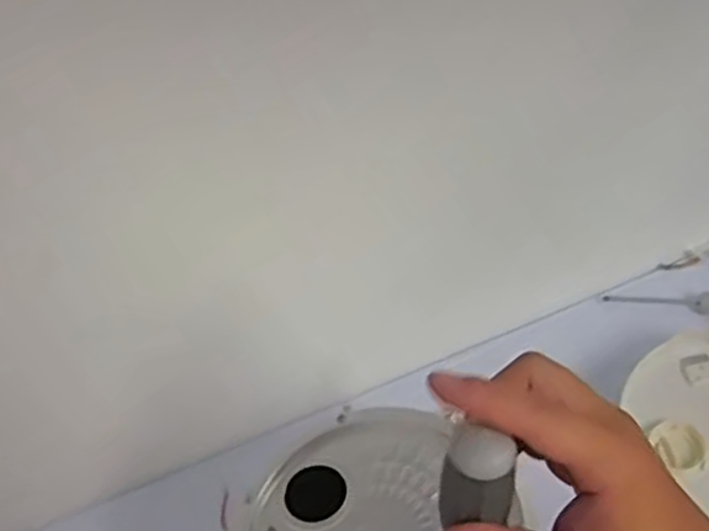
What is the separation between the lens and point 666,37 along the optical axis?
2.903 ft

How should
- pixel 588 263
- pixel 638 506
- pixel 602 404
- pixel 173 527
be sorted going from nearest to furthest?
1. pixel 638 506
2. pixel 602 404
3. pixel 173 527
4. pixel 588 263

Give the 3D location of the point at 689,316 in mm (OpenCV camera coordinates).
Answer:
(360, 54, 858)

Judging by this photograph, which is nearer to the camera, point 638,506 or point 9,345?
point 638,506

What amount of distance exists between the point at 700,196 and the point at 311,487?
615 mm

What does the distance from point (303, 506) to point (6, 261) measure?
406 mm

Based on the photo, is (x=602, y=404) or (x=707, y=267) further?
(x=707, y=267)

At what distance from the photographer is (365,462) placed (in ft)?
1.896

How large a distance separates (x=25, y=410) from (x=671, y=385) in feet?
1.984

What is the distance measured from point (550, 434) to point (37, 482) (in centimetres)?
61.3

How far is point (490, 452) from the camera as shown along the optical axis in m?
0.324

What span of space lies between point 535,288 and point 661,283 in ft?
0.514

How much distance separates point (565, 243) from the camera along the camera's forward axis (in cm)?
97.6

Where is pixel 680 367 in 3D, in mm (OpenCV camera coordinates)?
(314, 99, 769)

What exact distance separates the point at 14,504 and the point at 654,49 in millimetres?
787

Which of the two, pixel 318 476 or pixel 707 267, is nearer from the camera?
pixel 318 476

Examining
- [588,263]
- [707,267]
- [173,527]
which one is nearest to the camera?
[173,527]

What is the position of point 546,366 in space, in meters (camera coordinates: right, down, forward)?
(0.084, 0.044, 0.354)

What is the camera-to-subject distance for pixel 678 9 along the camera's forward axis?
867 millimetres

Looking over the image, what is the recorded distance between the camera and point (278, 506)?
1.851ft

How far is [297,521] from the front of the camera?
557 mm

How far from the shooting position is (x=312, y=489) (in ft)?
1.870

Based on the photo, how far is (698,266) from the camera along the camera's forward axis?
34.75 inches
